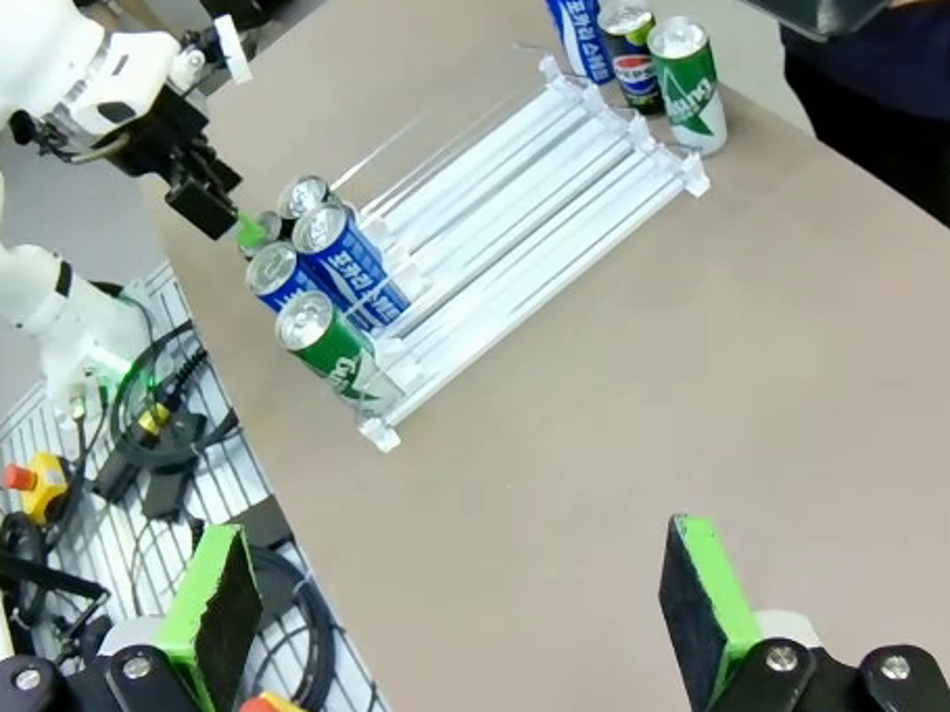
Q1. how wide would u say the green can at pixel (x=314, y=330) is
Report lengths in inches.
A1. roughly 1.8 inches

